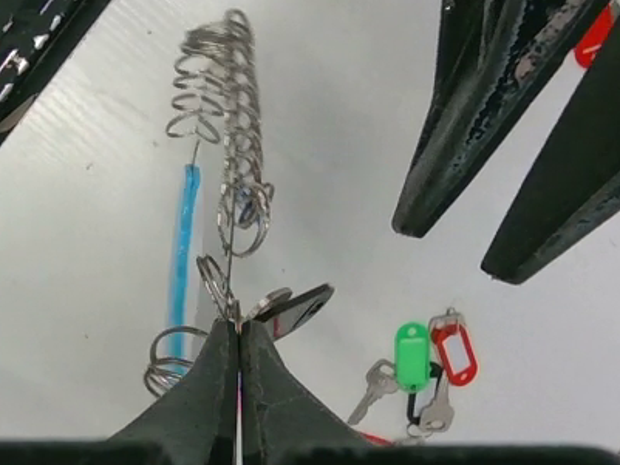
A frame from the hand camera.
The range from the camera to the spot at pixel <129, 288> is 35.7 centimeters.
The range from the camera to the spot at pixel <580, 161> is 11.6 centimeters.
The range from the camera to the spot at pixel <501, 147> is 37.7 centimeters.
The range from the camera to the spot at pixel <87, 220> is 34.2 centimeters.
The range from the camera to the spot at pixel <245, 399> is 9.6 centimeters.
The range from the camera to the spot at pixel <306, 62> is 34.3 centimeters.
